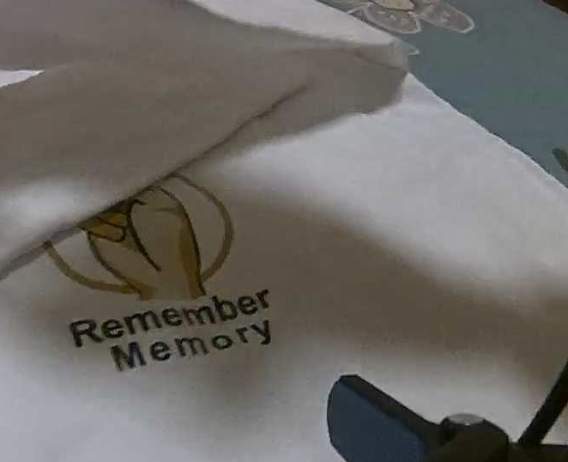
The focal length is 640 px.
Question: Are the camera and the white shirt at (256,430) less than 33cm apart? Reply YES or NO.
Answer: YES

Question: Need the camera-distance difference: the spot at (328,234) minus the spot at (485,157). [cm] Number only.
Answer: -8.9

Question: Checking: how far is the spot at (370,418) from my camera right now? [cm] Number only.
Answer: 12.7

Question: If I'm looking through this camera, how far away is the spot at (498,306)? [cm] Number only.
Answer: 27.3

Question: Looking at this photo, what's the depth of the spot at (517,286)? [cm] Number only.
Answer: 28.8

